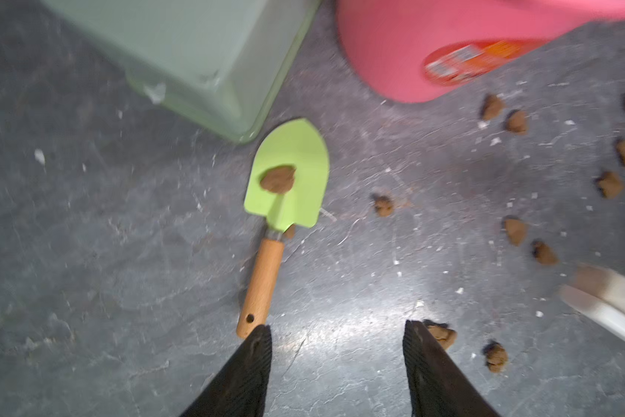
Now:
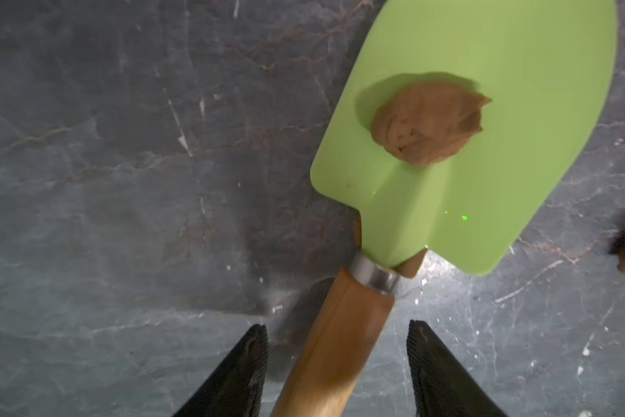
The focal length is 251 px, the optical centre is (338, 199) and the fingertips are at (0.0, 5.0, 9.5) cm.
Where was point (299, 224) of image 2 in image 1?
[245, 227]
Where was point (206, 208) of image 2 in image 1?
[208, 229]
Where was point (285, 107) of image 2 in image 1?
[233, 186]
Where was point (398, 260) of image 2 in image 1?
[283, 229]
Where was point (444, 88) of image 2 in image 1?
[282, 168]
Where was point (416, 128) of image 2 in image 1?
[275, 181]
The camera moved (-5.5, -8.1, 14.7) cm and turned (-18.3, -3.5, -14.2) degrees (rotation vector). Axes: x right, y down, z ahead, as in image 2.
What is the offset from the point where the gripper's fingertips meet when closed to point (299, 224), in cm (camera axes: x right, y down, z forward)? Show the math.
Same point in image 1: (245, 227)
Lens distortion: small
With the camera's turn undone = (245, 227) rotated by (18.3, 3.5, 14.2) degrees = (266, 125)
Disparity in y = 125 - 224 = -99 px
Pixels from centre = 125 - 199 = -74 px
Depth = (focal length * move down - pixels from centre * move ahead) / disparity = (251 * (-8.1) - (-74) * 14.7) / (-99) = (-2033.1 - (-1087.8)) / (-99) = -945.3 / (-99) = 9.5 cm
Right of the camera = (x - centre x) * depth / focal length = (299 - 338) * 9.5 / 251 = -1.5 cm
Down from the camera = (y - centre y) * depth / focal length = (224 - 199) * 9.5 / 251 = 0.9 cm
From the fingertips = (right, down, depth) - fingertips = (-1.5, 0.9, 9.5) - (0.0, 5.0, 9.5) = (-1.5, -4.1, 0.0) cm
Between the fingers? no
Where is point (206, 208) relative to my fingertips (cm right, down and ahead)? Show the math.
Same point in image 1: (208, 229)
Lens distortion: small
With the camera's turn undone = (208, 229) rotated by (18.3, 3.5, 14.2) degrees = (230, 118)
Disparity in y = 118 - 208 = -90 px
Pixels from centre = 118 - 199 = -81 px
Depth = (focal length * move down - pixels from centre * move ahead) / disparity = (251 * (-8.1) - (-81) * 14.7) / (-90) = (-2033.1 - (-1190.7)) / (-90) = -842.4 / (-90) = 9.4 cm
Right of the camera = (x - centre x) * depth / focal length = (206 - 338) * 9.4 / 251 = -4.9 cm
Down from the camera = (y - centre y) * depth / focal length = (208 - 199) * 9.4 / 251 = 0.3 cm
From the fingertips = (right, down, depth) - fingertips = (-4.9, 0.3, 9.4) - (0.0, 5.0, 9.5) = (-4.9, -4.7, -0.1) cm
Between the fingers? no
